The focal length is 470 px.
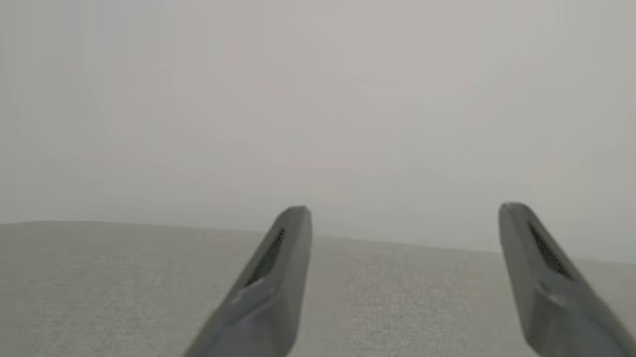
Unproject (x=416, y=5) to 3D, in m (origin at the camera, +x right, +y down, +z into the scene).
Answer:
(0.095, -0.170, 0.446)

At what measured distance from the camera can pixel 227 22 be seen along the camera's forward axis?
471 mm

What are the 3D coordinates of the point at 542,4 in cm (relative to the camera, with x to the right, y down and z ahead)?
(22.4, -17.6, 43.4)

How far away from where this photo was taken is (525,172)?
20.56 inches

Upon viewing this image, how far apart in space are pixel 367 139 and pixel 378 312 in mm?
229

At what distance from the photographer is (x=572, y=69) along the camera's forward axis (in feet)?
1.515

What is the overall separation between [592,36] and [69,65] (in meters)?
0.531

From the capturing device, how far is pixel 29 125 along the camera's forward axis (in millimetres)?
537

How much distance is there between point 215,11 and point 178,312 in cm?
28.0

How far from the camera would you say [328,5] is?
45.5 centimetres

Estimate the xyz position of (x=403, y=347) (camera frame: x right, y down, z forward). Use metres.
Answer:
(0.054, 0.108, 0.299)

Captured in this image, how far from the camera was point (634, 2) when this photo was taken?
0.425m

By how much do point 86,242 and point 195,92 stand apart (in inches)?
6.74

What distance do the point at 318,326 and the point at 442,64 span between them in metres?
0.291

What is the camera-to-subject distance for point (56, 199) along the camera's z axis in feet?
1.891

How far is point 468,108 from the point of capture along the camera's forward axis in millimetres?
491

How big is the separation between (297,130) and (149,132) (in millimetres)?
153

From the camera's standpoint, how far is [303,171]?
53.9cm
